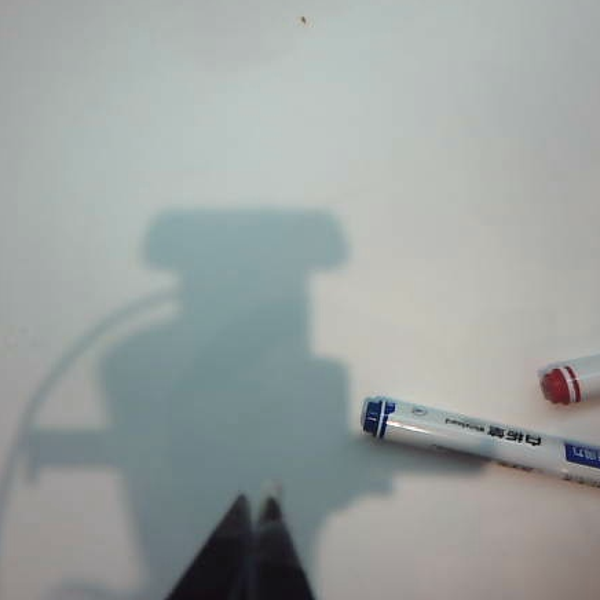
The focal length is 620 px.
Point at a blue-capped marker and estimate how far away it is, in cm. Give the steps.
Pixel: (391, 420)
Opposite edges: (541, 470), (549, 435)
Size in pixels = √((549 − 541)² + (470 − 435)²) = 36 px
True size ≈ 1.4 cm
Distance from the camera = focal length × true size ÷ size in pixels = 620 × 1.4 ÷ 36 = 24.1 cm
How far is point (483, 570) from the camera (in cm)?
25.9
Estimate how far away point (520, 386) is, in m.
0.266
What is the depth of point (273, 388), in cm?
27.3
